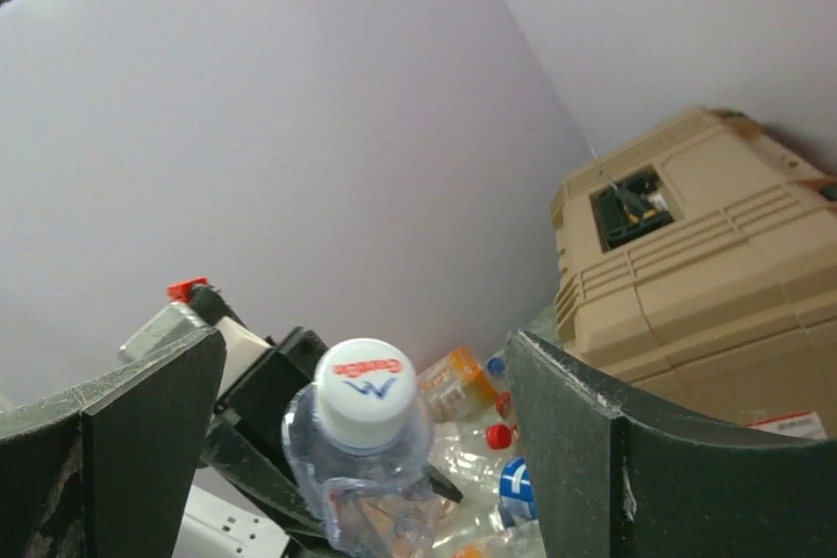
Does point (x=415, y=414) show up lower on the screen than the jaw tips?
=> Yes.
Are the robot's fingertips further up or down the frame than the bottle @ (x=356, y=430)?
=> In the frame, the robot's fingertips appear further up.
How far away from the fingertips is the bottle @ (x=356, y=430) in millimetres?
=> It measures 51 millimeters.
